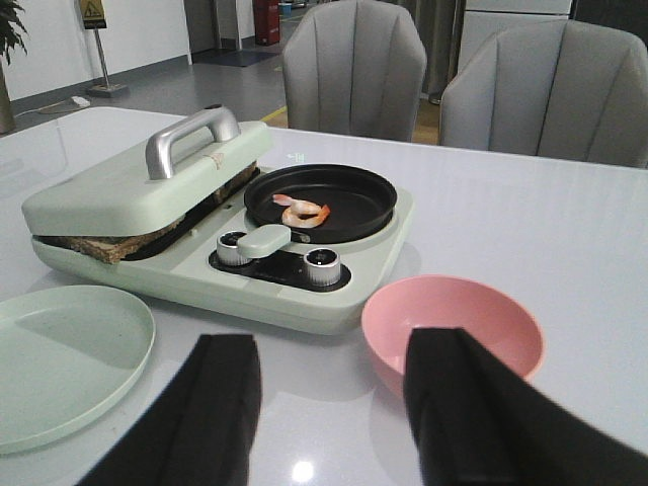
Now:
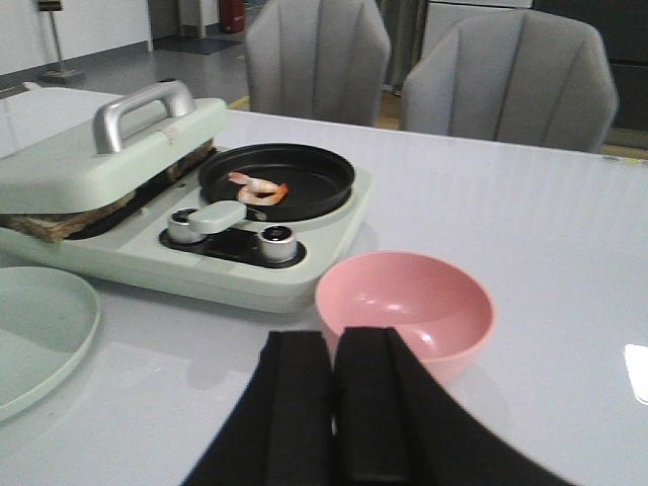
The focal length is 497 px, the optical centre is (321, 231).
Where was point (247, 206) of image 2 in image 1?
[291, 228]
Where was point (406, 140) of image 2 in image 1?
[444, 155]
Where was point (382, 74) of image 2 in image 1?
[418, 86]
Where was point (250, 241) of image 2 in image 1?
[295, 264]
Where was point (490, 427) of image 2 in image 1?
hidden
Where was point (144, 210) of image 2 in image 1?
[193, 231]
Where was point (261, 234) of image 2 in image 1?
[306, 257]
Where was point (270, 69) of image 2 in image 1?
[308, 85]
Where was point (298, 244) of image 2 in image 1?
[342, 267]
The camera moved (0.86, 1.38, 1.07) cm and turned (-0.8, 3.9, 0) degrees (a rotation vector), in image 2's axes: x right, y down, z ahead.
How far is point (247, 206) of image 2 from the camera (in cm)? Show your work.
In image 1: (291, 228)
Lens distortion: small
Corrected for the turn = (291, 228) rotated by (0.8, -3.9, 0) degrees = (257, 221)
Shift in y = 221 − 206 = 15 px
Pixels from centre = 221 − 231 = -10 px
Depth = (focal length × move down − pixels from centre × move ahead) ÷ shift = (497 × 1.38 − (-10) × 1.07) ÷ 15 = (685.86 − (-10.7)) ÷ 15 = 696.56 ÷ 15 = 46.4 cm
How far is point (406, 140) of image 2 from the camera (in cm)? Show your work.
In image 1: (444, 155)
Lens distortion: small
Corrected for the turn = (444, 155) rotated by (0.8, -3.9, 0) degrees = (409, 149)
Shift in y = 149 − 140 = 9 px, too small to triangulate
Estimated depth ≈ 84.7 cm
